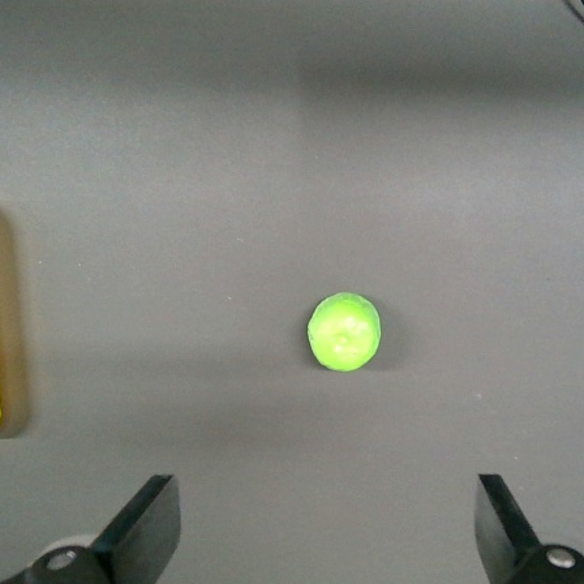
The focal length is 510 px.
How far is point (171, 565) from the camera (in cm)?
59.8
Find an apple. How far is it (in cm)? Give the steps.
Location: (344, 333)
Edge pixels: (344, 292), (344, 372)
Apparent size = 372 - 292 = 80 px
Actual size ~ 7.7 cm
Depth = focal length * actual size / apparent size = 510 * 7.7 / 80 = 49.1 cm
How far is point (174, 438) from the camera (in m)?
0.571
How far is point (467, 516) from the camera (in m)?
0.582
